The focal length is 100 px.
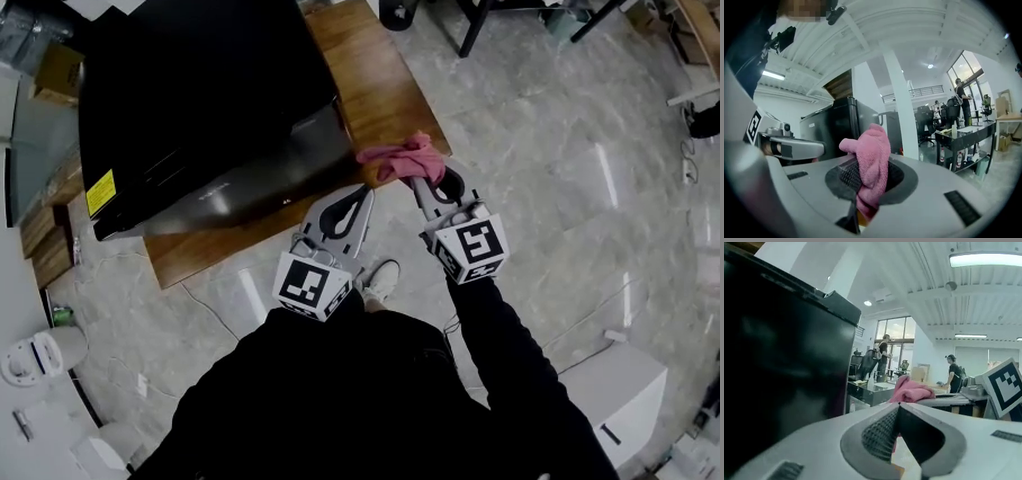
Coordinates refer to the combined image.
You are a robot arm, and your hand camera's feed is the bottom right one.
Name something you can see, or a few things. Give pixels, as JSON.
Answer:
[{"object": "cloth", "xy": [909, 391]}]

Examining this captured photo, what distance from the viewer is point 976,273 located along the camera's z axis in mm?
822

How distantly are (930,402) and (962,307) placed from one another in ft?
10.335

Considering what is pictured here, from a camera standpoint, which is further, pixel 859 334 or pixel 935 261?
pixel 859 334

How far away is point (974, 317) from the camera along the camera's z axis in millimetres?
1970

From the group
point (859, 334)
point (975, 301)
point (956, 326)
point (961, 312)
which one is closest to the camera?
point (975, 301)

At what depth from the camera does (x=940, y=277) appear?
51.39 inches

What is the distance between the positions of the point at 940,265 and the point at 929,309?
148.7 centimetres

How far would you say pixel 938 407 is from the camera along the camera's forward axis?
0.132m

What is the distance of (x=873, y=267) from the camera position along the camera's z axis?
1351 millimetres

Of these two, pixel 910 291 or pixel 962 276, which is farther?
pixel 910 291

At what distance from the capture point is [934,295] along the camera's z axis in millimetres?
1660

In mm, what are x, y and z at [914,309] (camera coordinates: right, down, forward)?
(1039, -1378, 2373)

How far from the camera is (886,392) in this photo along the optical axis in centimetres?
117.1

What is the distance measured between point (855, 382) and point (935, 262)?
2260 millimetres

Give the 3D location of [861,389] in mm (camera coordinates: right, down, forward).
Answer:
(-134, 324, 1191)

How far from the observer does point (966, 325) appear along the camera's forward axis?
250.7cm

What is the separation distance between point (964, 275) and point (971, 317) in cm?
175.9
